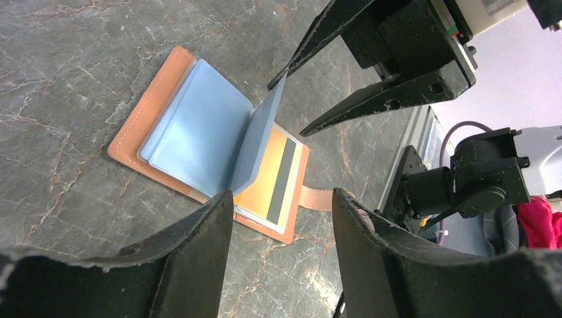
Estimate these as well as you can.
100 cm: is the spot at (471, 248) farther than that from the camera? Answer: No
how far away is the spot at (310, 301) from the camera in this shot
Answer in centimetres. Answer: About 25.4 cm
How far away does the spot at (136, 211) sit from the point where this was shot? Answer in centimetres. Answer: About 18.1 cm
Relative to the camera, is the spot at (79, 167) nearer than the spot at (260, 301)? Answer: Yes
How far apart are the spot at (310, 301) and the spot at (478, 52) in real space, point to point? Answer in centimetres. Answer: About 55.8 cm
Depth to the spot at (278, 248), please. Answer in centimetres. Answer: About 24.7 cm
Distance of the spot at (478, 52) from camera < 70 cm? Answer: Yes
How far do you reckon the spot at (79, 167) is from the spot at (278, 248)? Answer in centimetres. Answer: About 15.7 cm
